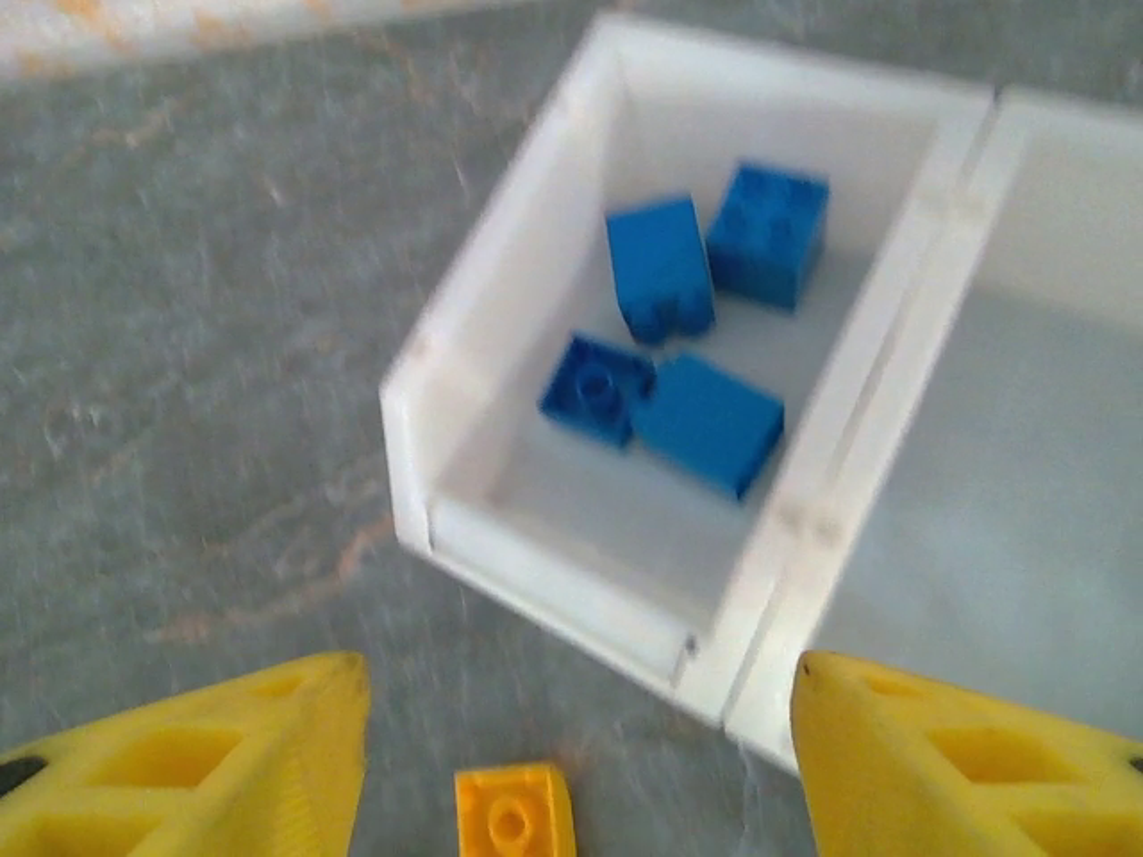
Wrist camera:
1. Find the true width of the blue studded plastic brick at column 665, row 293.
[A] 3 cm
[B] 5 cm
[A]
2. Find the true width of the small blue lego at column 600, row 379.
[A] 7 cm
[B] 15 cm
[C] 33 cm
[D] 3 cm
[D]
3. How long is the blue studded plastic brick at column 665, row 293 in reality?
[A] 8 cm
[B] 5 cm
[B]
